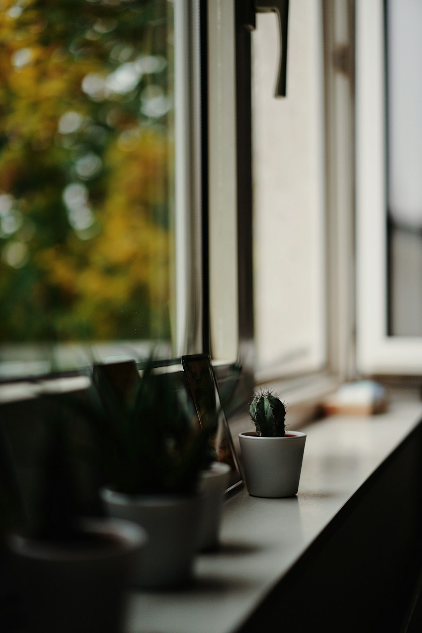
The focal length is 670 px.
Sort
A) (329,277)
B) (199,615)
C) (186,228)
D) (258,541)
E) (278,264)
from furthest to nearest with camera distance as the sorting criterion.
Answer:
(329,277), (278,264), (186,228), (258,541), (199,615)

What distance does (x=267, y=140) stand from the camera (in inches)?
72.1

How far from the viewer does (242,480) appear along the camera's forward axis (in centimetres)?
105

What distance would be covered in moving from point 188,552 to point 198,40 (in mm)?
970

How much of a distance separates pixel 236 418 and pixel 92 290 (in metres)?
0.56

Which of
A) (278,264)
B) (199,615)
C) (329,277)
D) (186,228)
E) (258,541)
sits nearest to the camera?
(199,615)

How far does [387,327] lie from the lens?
252 cm

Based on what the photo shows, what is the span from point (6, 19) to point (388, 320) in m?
2.04

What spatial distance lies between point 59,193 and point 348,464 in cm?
76

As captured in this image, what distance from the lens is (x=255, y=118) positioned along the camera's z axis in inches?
62.4

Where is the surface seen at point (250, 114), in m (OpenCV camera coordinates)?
(0.08, -0.42, 1.40)

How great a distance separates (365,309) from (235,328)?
4.24 ft

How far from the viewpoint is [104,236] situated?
932mm

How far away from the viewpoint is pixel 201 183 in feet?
4.09

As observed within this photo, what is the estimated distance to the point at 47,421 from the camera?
1.87ft

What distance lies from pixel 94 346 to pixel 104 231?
0.54 feet

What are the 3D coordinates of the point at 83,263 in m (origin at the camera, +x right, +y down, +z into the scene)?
(-0.16, -0.07, 0.86)

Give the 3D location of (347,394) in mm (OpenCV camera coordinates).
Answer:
(421, 241, 2051)

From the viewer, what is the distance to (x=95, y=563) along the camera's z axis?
1.52ft

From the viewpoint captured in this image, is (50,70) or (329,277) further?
(329,277)

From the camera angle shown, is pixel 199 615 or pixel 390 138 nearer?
pixel 199 615

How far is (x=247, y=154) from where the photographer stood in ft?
4.56

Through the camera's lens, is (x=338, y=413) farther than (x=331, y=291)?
No
